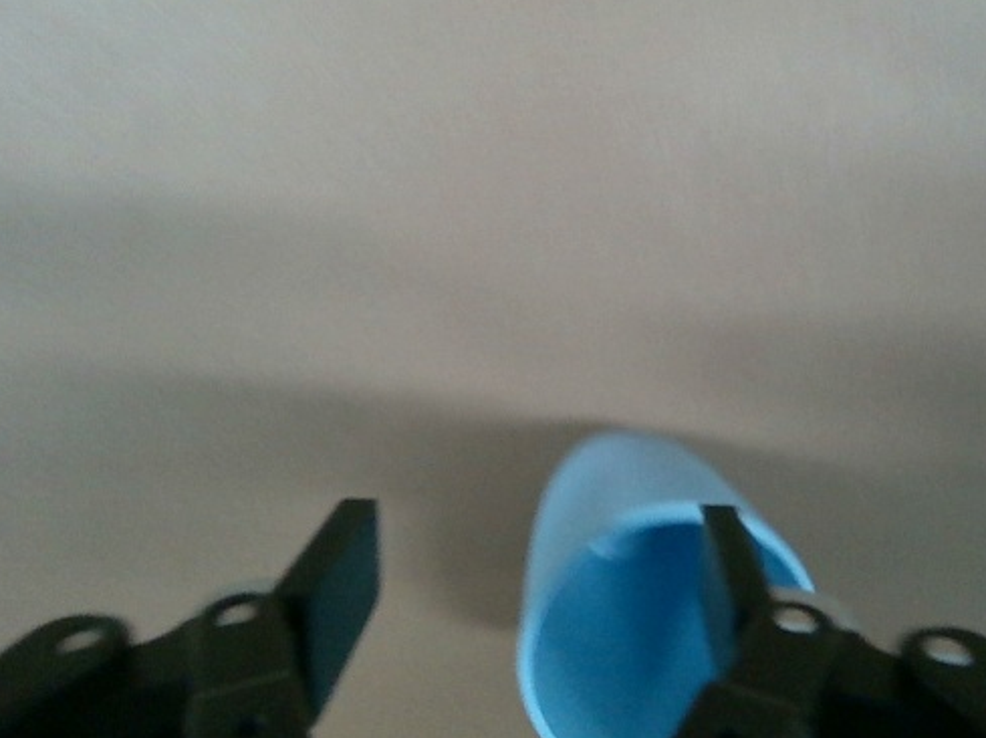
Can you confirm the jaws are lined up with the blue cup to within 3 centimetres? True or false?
false

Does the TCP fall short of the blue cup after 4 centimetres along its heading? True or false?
true

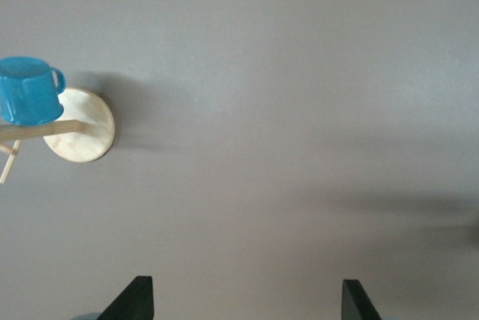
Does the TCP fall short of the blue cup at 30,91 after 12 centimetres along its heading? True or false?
true

